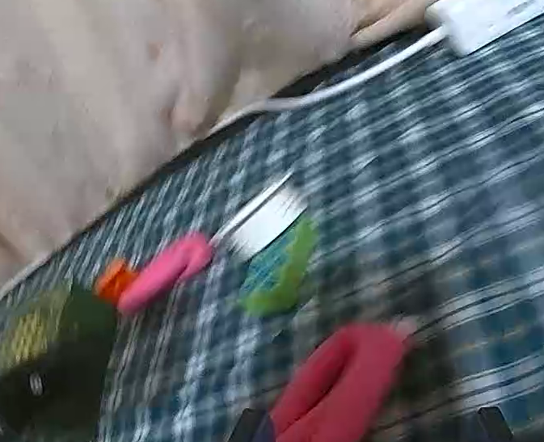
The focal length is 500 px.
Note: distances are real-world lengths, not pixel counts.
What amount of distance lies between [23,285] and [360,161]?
562mm

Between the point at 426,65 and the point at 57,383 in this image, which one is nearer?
the point at 57,383

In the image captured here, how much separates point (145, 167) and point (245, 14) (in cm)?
24.3

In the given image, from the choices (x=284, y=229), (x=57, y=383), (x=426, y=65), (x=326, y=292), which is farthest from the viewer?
(x=426, y=65)

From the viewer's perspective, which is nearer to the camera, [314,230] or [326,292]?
[326,292]

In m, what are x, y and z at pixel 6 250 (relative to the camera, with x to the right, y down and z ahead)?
(-0.405, 0.029, 0.679)

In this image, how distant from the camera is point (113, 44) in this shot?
492 millimetres

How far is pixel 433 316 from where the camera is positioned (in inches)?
7.65

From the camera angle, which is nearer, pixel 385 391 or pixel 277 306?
pixel 385 391

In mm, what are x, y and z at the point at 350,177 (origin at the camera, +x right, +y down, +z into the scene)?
(50, -28, 318)

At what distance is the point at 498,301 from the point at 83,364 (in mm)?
163

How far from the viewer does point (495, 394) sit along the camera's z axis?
152 millimetres

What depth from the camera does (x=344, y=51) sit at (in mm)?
455

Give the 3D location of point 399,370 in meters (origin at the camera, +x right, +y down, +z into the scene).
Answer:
(0.050, 0.059, 0.186)

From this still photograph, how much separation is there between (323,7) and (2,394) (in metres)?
0.384

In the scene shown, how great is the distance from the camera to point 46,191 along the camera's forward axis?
0.608m

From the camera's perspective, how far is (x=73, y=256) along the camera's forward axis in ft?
1.938

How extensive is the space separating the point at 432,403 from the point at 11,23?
0.546 m

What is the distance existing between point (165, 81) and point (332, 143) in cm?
23.4

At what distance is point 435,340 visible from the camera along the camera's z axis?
18.6 cm

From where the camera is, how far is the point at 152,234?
0.458m

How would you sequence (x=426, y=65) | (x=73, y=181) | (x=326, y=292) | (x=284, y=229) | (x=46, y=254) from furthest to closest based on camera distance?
(x=46, y=254)
(x=73, y=181)
(x=426, y=65)
(x=284, y=229)
(x=326, y=292)

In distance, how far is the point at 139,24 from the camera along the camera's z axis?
476 millimetres
